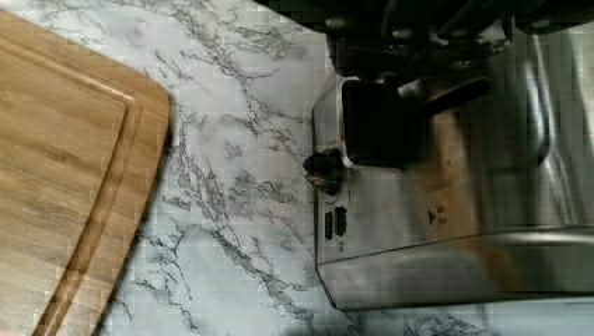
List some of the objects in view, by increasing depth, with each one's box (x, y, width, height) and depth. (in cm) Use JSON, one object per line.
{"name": "stainless steel appliance", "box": [304, 1, 290, 310], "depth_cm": 16.5}
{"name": "wooden cutting board", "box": [0, 11, 170, 324], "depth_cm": 25.1}

